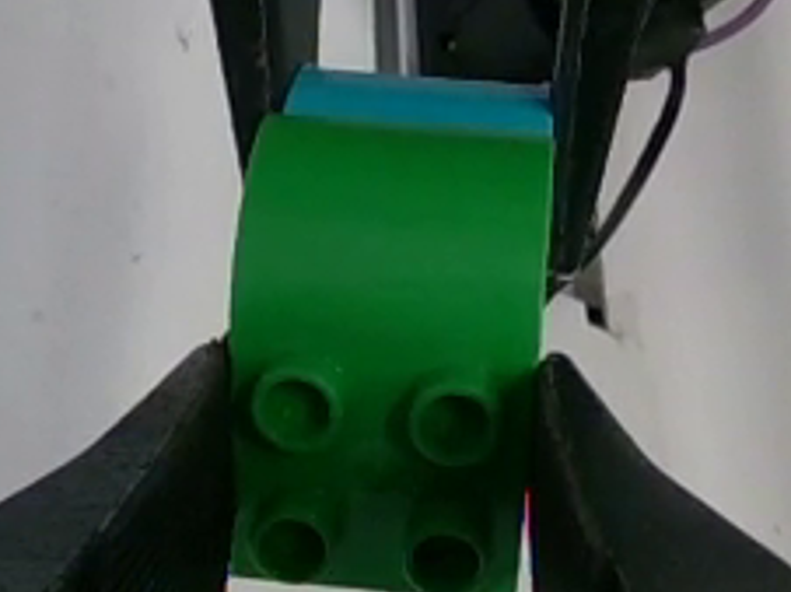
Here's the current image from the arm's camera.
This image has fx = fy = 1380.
1. Does a 1 centimetre opening suffice to grasp the green lego at pixel (379, 383) across its width? Return JSON.
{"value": false}
2. I need the length of the green lego at pixel (379, 383). Report lengths in centimetres. No need to be exact. Return JSON.
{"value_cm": 6}
3. the depth at the green lego at pixel (379, 383), in centimetres? No need to be exact. Return JSON.
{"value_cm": 14}
